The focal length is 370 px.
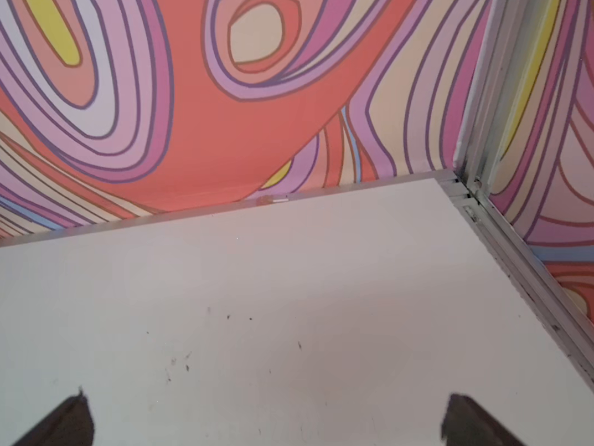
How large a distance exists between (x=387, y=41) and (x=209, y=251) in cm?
28.9

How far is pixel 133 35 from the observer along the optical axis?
35.9 centimetres

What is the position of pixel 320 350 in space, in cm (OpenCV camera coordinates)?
(1.8, 10.1, 32.3)

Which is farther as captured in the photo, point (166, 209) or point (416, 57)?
point (166, 209)

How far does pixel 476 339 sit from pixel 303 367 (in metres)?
0.146

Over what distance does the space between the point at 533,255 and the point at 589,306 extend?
70 mm

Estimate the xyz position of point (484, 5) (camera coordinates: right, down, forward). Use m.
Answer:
(0.190, -0.208, 0.387)

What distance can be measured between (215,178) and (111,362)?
0.233 m

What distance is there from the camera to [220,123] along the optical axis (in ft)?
1.412

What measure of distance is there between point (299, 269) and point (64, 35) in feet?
1.059

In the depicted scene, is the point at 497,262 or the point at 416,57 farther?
the point at 416,57

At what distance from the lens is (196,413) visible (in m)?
0.291

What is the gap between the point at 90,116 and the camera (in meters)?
0.401

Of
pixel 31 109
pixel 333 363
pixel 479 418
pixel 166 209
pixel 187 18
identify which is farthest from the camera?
pixel 166 209

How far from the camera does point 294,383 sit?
11.98 inches

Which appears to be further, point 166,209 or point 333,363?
point 166,209

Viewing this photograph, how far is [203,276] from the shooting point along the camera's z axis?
38.8 centimetres

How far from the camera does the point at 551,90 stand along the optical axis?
35.5 cm

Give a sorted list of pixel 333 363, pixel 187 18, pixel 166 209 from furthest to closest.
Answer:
1. pixel 166 209
2. pixel 187 18
3. pixel 333 363

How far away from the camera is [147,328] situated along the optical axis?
34.6cm

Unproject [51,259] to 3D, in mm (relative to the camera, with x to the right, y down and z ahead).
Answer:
(-288, 40, 417)

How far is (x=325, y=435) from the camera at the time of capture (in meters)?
0.277

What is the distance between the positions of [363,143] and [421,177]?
0.092m
